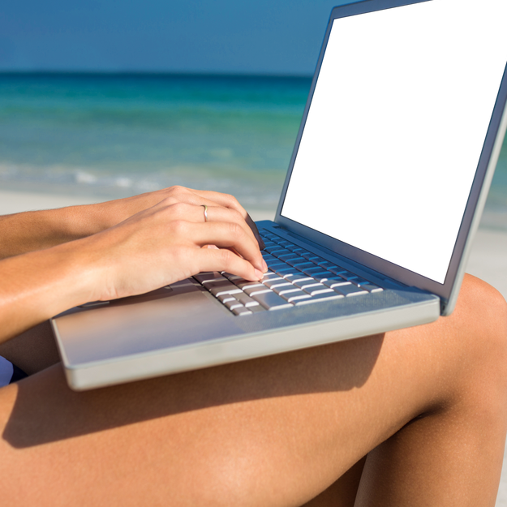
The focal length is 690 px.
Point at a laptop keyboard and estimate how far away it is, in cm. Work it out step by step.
Pixel: (285, 281)
Edges: (202, 285), (380, 286)
Size in pixels = sqrt((380 - 202)^2 + (286 - 285)^2) = 178 px
Real size: about 12.0 cm
Distance from the camera = focal length * real size / size in pixels = 690 * 12.0 / 178 = 46.5 cm
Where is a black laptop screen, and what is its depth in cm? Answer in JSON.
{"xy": [404, 125], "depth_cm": 51.9}
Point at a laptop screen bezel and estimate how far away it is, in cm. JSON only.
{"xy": [490, 140], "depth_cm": 42.6}
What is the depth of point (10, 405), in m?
0.38
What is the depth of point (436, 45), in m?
0.50
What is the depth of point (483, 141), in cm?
43.3
